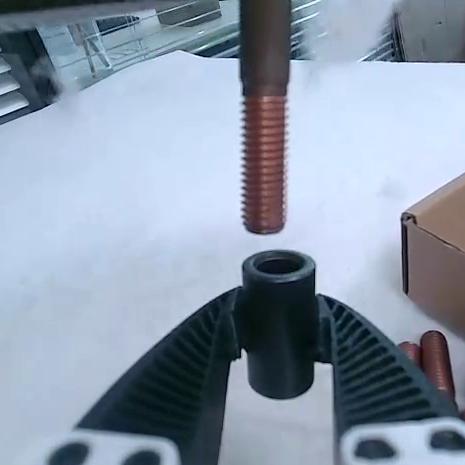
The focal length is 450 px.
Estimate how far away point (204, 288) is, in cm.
24.2
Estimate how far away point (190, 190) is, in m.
0.335
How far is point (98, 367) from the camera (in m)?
0.209
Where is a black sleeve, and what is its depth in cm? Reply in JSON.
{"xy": [277, 321], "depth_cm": 12.0}
